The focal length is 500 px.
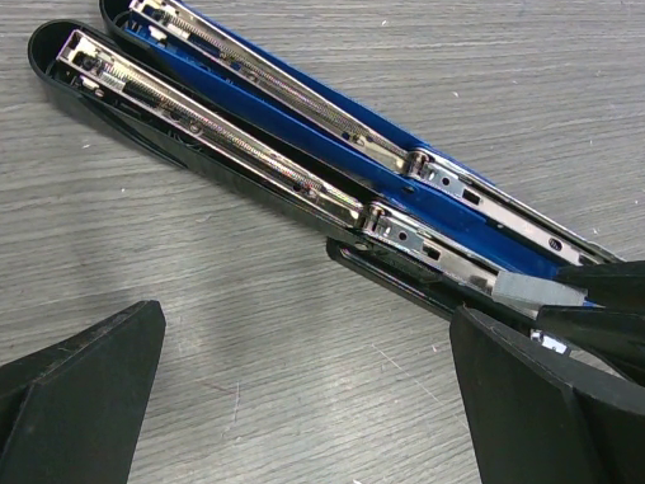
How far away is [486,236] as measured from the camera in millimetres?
245

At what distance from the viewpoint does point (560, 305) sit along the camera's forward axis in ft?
0.670

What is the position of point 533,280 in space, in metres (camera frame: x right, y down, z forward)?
(0.091, 0.017, 0.216)

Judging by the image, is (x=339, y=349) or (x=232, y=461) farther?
(x=339, y=349)

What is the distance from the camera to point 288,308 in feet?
0.727

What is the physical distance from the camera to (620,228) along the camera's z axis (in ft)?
1.028

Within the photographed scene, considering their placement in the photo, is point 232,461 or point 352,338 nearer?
point 232,461

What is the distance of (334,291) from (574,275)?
102 millimetres

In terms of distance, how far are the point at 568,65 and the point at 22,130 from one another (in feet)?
0.990

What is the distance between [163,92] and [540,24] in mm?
237

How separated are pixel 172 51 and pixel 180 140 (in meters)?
0.034

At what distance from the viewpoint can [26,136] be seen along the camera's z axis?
0.189m

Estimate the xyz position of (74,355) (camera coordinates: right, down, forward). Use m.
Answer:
(-0.050, 0.023, 0.098)

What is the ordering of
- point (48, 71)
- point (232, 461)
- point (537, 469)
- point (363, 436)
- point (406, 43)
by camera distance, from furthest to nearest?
point (406, 43) → point (363, 436) → point (232, 461) → point (48, 71) → point (537, 469)

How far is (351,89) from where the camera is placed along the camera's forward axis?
0.248 m

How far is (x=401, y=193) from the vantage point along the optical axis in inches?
9.01

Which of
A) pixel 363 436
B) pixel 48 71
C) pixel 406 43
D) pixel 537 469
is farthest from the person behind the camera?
pixel 406 43

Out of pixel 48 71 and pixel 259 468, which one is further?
pixel 259 468

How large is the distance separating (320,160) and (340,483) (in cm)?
14.4

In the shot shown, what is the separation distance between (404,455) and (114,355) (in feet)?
0.551

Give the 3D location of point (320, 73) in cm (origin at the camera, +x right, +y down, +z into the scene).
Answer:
(-0.1, -8.1, 24.3)

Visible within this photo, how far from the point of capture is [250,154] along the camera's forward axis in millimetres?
203

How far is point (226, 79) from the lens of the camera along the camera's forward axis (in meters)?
0.206
